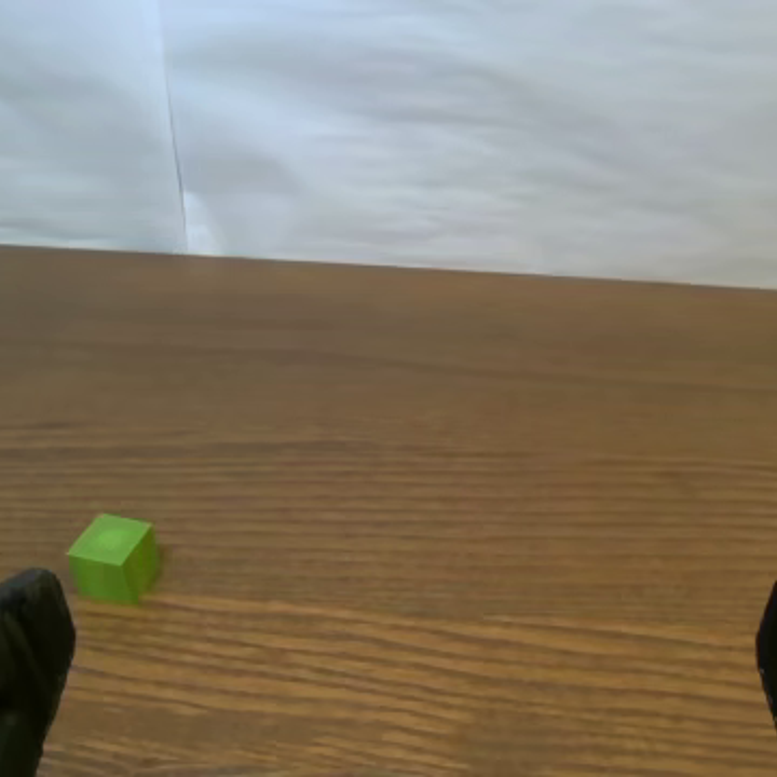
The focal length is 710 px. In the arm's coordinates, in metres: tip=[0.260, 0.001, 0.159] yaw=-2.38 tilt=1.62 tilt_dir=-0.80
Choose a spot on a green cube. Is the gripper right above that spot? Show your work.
Green cube: at (115, 557)
Spot straight below the gripper: below the picture
Error right in the picture ~ -0.132 m
Error up in the picture ~ 0.140 m
Picture right, in the arm's axes = (cos(yaw), sin(yaw)) = (cos(-2.38), sin(-2.38)) = (-0.724, -0.690)
Picture up, in the arm's axes = (-sin(yaw), cos(yaw)) = (0.690, -0.724)
Move = error right * picture right + error up * picture up = -0.132 * (-0.724, -0.690) + 0.140 * (0.690, -0.724) = (0.192, -0.010) m
Goal = tip + move = (0.260, 0.001) + (0.192, -0.010) = (0.452, -0.009) m
Distance to move = sqrt(0.192**2 + (-0.010)**2) = 0.192 m
Lined up (within 0.02 m)? 0.192 >= 0.02, so no
